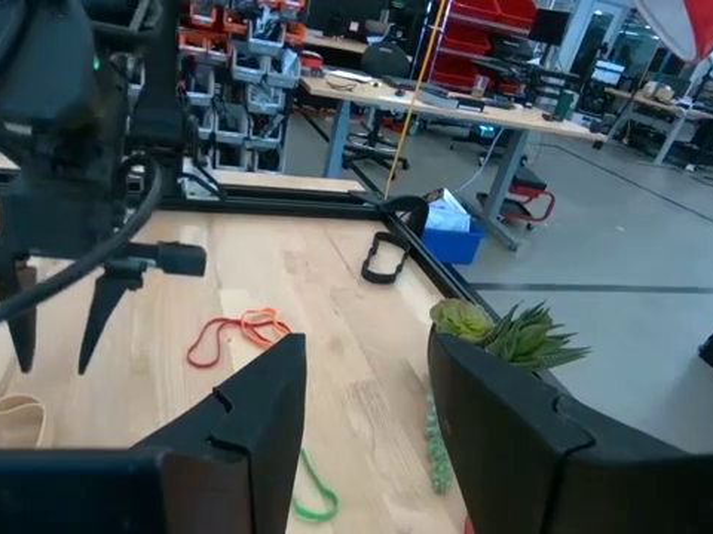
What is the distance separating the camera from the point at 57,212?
0.254 meters

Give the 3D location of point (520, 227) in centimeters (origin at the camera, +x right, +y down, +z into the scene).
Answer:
(108.7, -26.2, 330.9)

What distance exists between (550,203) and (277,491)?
3642 mm

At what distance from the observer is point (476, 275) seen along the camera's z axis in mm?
2583

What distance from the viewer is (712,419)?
1.971m

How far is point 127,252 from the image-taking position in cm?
30.6

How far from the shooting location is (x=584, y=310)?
2521mm

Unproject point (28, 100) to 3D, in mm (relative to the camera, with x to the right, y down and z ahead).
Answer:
(-152, -78, 211)

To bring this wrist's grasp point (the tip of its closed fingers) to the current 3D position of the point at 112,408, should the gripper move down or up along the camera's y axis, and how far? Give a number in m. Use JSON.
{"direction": "down", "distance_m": 0.096}

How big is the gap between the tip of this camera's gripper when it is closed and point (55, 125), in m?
0.201

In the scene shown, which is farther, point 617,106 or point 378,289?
point 617,106

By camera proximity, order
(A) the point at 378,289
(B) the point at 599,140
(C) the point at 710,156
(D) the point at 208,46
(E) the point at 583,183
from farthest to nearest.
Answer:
(C) the point at 710,156, (E) the point at 583,183, (B) the point at 599,140, (D) the point at 208,46, (A) the point at 378,289

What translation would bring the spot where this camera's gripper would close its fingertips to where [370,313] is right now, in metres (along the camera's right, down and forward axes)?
(0.013, 0.037, 0.468)

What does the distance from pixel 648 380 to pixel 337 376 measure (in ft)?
6.825

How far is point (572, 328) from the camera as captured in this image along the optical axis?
2.337 m

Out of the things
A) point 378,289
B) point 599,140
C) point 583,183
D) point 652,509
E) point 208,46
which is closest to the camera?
point 652,509

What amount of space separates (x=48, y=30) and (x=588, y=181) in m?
5.072

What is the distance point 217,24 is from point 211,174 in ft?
5.133

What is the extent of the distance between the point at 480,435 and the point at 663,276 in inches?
140.32

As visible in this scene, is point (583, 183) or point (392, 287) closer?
point (392, 287)

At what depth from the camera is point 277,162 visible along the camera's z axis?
2.371m

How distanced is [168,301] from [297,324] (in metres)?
0.143

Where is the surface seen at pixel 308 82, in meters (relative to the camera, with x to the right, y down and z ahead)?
(-0.235, -0.880, 2.282)

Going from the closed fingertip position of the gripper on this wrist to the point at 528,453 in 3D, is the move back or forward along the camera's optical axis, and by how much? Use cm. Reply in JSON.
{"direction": "back", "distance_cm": 4.2}

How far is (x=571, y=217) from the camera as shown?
3.702 meters

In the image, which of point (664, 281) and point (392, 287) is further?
point (664, 281)

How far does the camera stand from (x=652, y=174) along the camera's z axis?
17.525 feet
